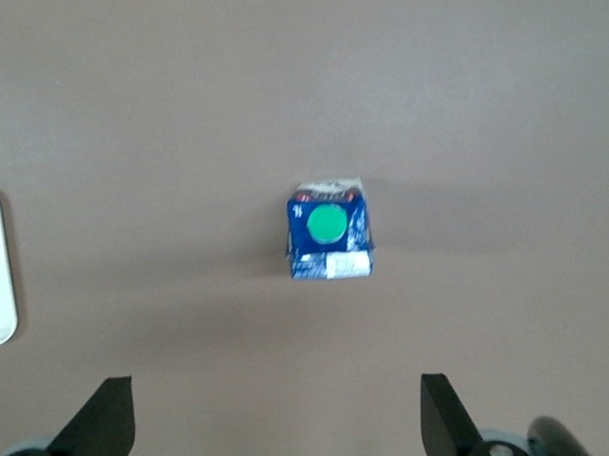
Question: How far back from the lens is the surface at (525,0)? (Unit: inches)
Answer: 22.6in from the camera.

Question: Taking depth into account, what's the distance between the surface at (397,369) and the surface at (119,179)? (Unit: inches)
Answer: The distance is about 17.5in.

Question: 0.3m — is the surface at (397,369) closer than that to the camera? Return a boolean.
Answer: false

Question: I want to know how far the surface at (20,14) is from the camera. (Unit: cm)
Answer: Roughly 61.9cm.

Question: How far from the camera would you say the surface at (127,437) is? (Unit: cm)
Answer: The camera is 15.2cm from the surface at (127,437).

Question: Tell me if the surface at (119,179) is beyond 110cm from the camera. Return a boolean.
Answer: false

